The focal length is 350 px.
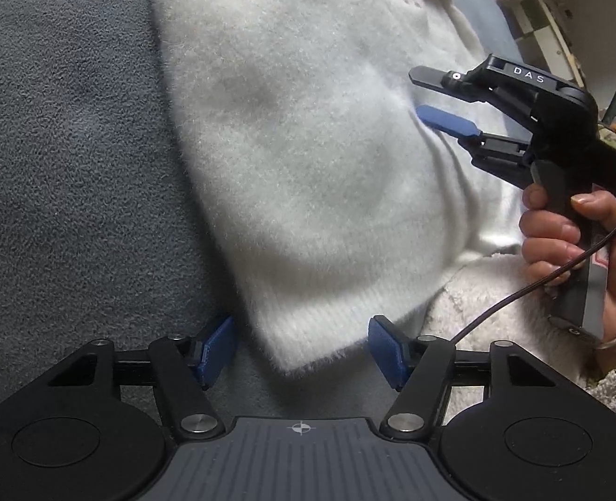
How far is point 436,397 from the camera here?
0.244ft

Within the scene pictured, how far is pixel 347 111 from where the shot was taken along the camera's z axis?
193 mm

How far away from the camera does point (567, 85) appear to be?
163mm

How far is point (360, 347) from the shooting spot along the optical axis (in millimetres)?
182

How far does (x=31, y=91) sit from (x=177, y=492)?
5.75 inches

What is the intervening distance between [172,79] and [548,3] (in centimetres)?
184.5

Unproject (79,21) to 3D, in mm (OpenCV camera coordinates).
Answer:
(-105, -104, 108)

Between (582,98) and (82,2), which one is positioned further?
(582,98)

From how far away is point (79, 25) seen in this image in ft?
0.354

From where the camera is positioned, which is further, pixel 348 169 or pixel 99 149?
pixel 348 169

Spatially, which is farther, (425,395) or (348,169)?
(348,169)

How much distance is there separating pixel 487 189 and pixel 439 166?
0.104 metres

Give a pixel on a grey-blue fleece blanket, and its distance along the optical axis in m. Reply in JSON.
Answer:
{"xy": [45, 143], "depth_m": 0.101}

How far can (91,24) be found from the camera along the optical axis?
0.112 metres

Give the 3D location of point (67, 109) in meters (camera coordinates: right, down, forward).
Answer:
(-0.097, -0.056, 0.108)

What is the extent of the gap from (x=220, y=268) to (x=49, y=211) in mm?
76

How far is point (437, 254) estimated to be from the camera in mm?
244

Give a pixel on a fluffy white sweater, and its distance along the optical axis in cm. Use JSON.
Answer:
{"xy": [311, 129], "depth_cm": 17.2}

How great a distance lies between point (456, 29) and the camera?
0.386 m
